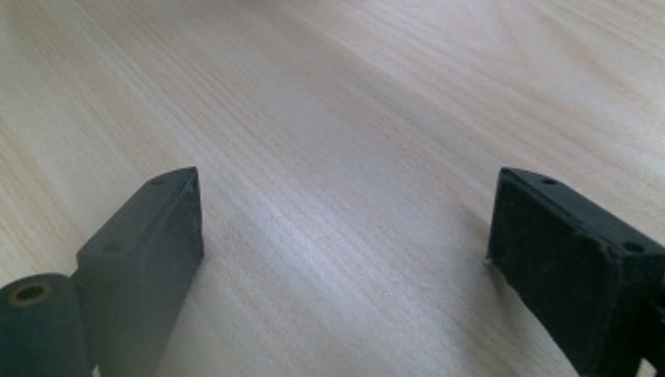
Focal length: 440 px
Please report the distance between the lens and point (x=229, y=183). Tell me briefly.
Answer:
Its depth is about 115 mm.
Please report the distance between the lens and point (x=533, y=73). Tell me briefly.
Answer:
Its depth is about 137 mm.
Please report the distance between the lens and point (x=153, y=9). Tell me briefly.
Answer:
Its depth is about 144 mm.
Please report the distance between the lens and point (x=533, y=279). Tell me briefly.
Answer:
Its depth is about 81 mm.
Please report the distance between the lens and point (x=413, y=81). Tell me briefly.
Answer:
Its depth is about 133 mm.
Please report the distance between the lens and point (x=305, y=27). Tell me briefly.
Answer:
Its depth is about 143 mm.
